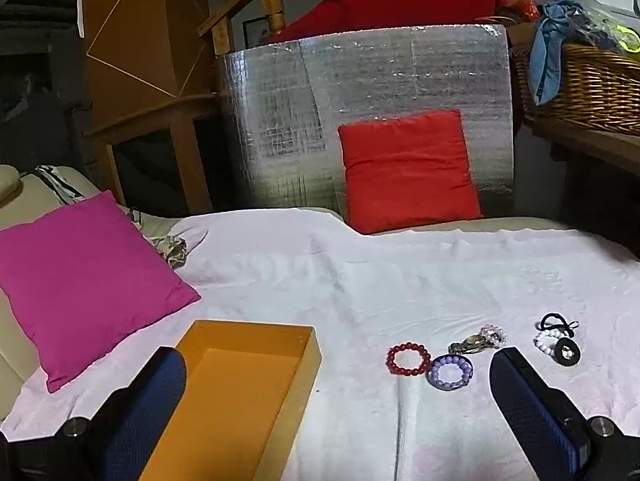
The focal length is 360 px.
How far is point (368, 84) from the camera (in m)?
1.112
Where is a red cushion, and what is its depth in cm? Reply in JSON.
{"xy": [408, 177], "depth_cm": 105.1}
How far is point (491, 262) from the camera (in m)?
0.688
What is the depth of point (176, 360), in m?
0.100
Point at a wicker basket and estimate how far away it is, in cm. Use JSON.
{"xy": [605, 90], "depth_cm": 62.5}
